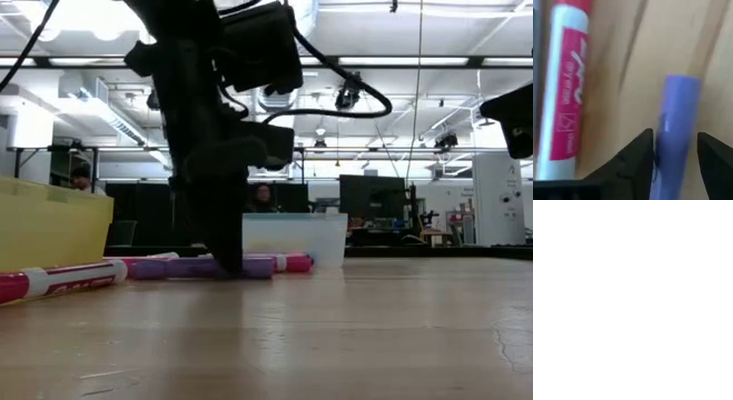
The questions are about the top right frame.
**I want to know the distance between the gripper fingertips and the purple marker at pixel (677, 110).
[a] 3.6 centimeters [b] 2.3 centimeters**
b

